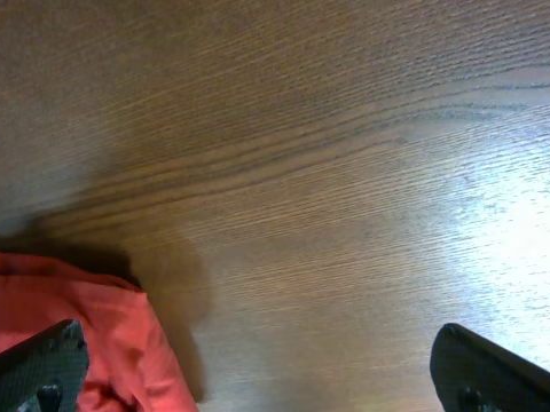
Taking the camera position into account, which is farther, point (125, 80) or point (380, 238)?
point (380, 238)

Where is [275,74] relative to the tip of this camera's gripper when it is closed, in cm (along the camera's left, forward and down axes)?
(-0.5, 10.7, -10.6)

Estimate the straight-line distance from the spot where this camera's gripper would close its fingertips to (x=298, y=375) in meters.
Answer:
0.247

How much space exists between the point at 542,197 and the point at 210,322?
0.790ft

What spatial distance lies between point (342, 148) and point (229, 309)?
15.2cm

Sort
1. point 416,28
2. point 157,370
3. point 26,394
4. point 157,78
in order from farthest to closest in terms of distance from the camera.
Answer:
point 157,370 > point 157,78 > point 416,28 > point 26,394

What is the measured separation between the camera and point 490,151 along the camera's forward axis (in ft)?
0.691

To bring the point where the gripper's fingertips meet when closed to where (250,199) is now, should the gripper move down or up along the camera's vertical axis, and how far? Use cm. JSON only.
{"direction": "up", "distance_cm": 3.9}

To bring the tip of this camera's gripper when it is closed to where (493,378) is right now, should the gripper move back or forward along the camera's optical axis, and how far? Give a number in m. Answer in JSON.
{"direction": "back", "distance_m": 0.021}

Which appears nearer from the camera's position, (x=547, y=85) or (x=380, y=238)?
(x=547, y=85)

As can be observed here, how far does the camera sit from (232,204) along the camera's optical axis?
242 millimetres

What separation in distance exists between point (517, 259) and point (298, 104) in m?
0.171

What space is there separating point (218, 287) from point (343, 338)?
10.4 cm

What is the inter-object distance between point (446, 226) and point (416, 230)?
0.70 inches

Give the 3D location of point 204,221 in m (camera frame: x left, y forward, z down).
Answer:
(0.048, 0.251, 0.010)

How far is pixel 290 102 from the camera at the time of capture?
208mm

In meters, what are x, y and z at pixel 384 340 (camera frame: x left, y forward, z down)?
(-0.083, 0.286, 0.102)

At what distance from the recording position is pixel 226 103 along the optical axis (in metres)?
0.211

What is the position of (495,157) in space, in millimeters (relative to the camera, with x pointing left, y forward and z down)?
(-123, 212, -27)

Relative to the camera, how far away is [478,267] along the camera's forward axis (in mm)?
247

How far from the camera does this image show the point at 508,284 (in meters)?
0.251

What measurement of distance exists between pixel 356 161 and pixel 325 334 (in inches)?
5.65

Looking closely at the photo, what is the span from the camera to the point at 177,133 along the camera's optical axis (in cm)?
22.3

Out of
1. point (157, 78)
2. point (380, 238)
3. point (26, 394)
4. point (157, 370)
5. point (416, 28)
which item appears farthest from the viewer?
point (157, 370)

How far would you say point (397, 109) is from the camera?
0.670ft

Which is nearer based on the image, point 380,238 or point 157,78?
point 157,78

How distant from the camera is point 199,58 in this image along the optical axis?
201 mm
